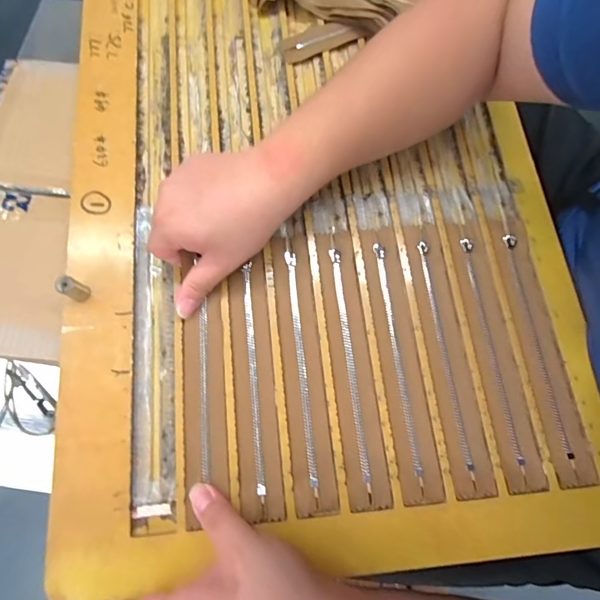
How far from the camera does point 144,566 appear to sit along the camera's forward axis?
27.8 cm

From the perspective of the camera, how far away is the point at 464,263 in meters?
0.354

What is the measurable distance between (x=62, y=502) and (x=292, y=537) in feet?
0.571

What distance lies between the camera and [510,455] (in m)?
0.318

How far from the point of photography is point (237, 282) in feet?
1.086

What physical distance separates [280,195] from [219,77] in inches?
7.90

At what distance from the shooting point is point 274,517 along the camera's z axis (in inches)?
11.48

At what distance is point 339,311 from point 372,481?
136 millimetres

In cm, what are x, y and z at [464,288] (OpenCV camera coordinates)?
(14.7, -1.1, 34.9)

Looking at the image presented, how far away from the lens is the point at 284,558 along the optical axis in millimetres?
260

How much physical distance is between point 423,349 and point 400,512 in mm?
126

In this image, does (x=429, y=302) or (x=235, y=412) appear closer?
(x=235, y=412)

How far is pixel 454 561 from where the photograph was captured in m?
0.295

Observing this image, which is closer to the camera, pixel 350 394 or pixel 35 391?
pixel 350 394

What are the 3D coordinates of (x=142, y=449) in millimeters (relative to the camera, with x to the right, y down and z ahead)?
(-126, 118, 301)

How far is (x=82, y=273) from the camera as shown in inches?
12.70

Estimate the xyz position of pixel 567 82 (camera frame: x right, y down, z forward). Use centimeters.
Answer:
(18.6, -15.2, 26.6)

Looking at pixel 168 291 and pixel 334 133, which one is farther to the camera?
pixel 168 291

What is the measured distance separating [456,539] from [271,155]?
1.047 ft

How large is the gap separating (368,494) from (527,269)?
0.242 m

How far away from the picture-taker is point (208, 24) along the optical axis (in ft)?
1.299
